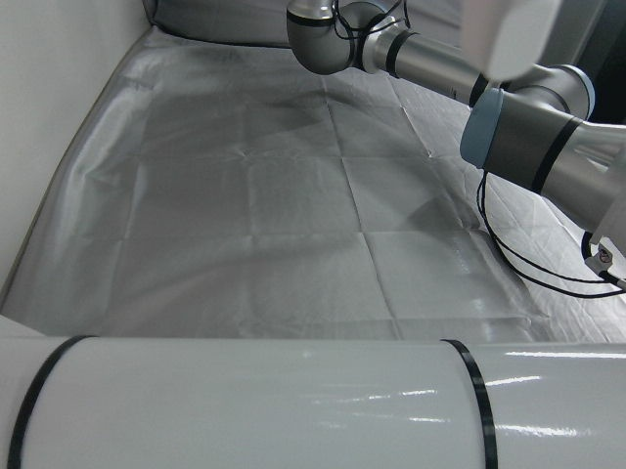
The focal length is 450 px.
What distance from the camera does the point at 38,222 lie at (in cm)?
63.0

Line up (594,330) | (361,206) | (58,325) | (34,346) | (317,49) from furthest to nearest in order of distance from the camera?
1. (317,49)
2. (361,206)
3. (594,330)
4. (58,325)
5. (34,346)

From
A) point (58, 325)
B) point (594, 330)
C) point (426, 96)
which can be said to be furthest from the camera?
point (426, 96)

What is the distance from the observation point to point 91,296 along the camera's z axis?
22.46 inches

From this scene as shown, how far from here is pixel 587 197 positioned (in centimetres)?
58.4

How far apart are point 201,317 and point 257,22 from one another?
96.1cm

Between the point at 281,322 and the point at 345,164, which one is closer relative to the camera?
the point at 281,322

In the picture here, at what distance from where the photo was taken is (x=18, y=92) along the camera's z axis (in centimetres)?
57.5

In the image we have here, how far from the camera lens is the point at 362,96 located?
41.94 inches

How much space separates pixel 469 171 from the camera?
87.6 centimetres

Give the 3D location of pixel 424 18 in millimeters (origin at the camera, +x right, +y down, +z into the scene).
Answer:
(307, -607, 1264)

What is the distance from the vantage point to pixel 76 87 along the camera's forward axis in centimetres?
74.7

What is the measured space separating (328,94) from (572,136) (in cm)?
58.7

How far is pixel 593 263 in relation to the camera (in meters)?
0.631

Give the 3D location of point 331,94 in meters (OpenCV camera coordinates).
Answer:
(0.039, -0.328, 1.057)

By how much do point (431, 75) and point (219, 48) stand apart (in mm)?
600

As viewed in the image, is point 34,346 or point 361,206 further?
point 361,206

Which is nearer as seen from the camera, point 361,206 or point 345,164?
point 361,206

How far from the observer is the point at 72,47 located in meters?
0.724

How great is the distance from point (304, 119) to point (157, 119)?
295 mm

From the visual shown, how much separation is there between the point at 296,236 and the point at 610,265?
439 millimetres

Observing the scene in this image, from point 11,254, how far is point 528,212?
79.8 centimetres

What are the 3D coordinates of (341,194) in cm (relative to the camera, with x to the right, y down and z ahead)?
(4.7, -6.8, 78.0)
